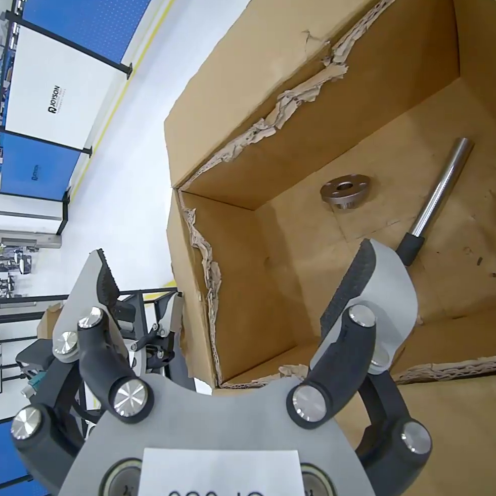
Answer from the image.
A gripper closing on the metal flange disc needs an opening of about 5.8 centimeters.
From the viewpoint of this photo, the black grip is 24.4 centimeters away.
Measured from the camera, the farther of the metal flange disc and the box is the metal flange disc.
